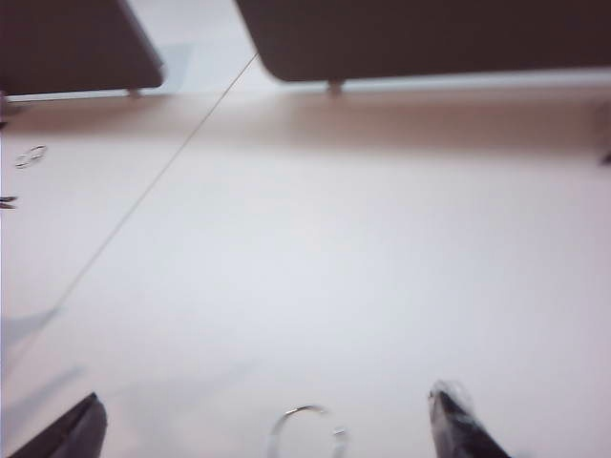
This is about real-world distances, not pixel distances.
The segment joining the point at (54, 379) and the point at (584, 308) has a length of 47 cm.
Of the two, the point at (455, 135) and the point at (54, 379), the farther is the point at (455, 135).
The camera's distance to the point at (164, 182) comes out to 59 cm.
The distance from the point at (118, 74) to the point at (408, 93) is 49 cm.
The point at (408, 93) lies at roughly 57 cm from the camera.
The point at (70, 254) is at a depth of 55 cm.
